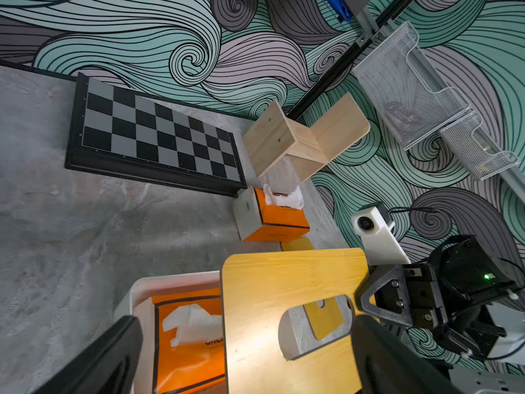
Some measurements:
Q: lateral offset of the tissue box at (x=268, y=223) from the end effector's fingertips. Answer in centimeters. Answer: 4.3 cm right
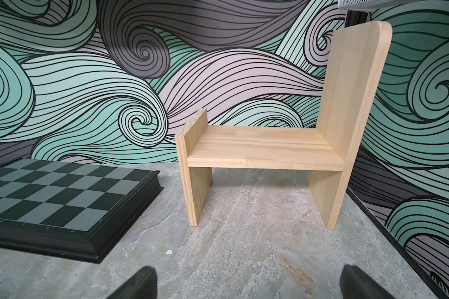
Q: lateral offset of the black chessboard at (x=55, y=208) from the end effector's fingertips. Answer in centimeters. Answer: 27.4 cm left
